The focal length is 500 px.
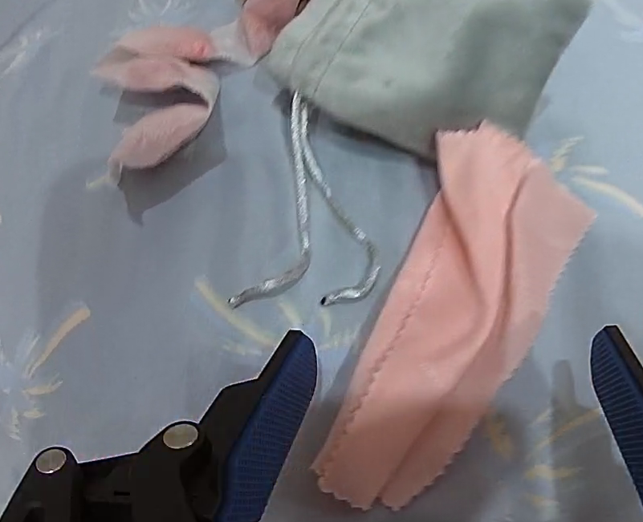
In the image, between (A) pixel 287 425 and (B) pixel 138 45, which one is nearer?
(A) pixel 287 425

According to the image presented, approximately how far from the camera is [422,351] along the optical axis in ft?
0.44

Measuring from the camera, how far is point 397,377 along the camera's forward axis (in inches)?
5.19

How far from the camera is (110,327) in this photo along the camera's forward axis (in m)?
0.15

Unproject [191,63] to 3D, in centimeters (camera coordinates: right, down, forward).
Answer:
(-5.4, -7.4, 17.8)

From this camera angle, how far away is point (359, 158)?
6.64 inches

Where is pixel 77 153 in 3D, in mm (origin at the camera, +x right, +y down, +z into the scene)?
(-101, -39, 179)

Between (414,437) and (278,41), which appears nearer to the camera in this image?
(414,437)

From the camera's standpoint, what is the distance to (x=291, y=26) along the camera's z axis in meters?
0.16

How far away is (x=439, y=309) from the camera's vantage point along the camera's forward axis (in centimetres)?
13.8

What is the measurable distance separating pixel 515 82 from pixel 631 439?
0.12 metres

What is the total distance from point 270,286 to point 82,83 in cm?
13.5

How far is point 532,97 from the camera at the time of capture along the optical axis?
0.14m

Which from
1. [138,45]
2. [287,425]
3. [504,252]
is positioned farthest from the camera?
[138,45]

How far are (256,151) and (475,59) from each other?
82mm

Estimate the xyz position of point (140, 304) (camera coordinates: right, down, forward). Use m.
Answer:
(-0.059, 0.015, 0.152)

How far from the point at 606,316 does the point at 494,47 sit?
0.10 metres

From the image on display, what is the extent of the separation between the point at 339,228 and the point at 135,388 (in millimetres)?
83

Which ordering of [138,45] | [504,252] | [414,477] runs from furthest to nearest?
1. [138,45]
2. [504,252]
3. [414,477]

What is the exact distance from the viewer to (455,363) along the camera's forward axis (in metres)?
0.13

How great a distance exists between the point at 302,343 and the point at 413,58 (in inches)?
3.68

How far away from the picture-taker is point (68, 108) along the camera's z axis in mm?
190

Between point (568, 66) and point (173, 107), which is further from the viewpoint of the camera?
point (568, 66)
